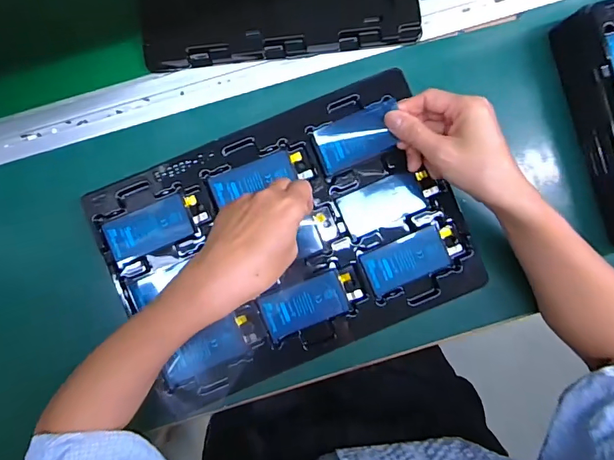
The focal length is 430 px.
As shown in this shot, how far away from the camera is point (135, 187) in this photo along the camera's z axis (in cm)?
40.5

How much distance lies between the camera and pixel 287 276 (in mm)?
418

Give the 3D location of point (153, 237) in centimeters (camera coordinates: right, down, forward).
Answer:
(-14.7, 0.7, 40.5)

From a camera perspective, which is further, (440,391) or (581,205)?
(440,391)

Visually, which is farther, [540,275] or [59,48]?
[59,48]

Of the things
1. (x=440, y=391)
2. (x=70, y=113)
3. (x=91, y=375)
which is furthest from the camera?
(x=440, y=391)

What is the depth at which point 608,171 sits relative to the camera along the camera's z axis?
436 mm

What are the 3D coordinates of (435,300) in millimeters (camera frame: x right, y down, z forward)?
(122, 67, 422)

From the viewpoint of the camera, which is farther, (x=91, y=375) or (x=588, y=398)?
(x=588, y=398)

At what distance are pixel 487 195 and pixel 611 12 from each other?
213 millimetres

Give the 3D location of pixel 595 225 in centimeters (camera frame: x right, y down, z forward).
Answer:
(29.4, -0.5, 45.9)

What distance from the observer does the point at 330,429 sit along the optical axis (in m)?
0.505

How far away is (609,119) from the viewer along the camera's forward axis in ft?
1.367

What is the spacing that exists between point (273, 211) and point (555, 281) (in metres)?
0.265

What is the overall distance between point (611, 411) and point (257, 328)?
0.982 ft

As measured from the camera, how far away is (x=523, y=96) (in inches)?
18.08

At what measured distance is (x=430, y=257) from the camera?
0.428 m

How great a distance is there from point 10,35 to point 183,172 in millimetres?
231

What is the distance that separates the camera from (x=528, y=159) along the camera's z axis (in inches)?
17.93

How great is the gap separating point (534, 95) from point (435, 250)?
198mm

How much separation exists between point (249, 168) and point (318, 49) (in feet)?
0.458

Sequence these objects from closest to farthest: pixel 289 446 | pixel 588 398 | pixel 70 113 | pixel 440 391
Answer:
pixel 588 398 < pixel 70 113 < pixel 289 446 < pixel 440 391

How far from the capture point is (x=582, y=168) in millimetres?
460
